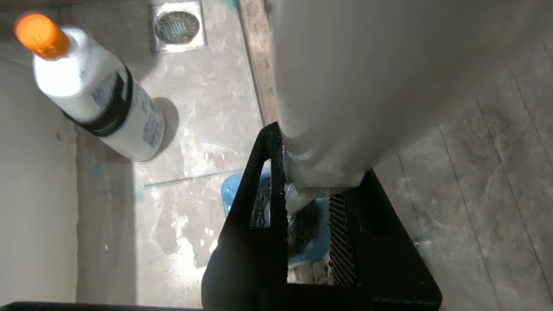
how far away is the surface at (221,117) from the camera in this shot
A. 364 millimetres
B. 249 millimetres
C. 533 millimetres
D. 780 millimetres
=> C.
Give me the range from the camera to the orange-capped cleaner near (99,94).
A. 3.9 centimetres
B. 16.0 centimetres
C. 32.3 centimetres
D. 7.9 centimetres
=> C.
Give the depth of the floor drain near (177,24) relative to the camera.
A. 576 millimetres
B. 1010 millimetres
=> A.
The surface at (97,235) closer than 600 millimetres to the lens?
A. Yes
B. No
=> A.
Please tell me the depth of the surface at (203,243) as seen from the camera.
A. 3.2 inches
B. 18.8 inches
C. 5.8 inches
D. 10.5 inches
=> B.
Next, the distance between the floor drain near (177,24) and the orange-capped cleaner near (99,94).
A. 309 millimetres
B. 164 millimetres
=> A.
